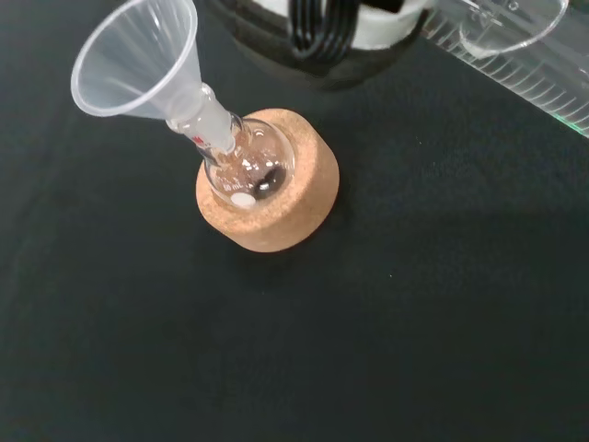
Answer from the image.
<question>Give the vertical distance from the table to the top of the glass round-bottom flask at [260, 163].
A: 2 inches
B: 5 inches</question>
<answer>A</answer>
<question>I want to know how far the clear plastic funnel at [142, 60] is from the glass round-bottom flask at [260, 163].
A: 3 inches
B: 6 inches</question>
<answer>A</answer>
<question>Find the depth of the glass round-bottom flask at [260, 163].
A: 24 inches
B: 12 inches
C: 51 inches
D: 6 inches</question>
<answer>B</answer>
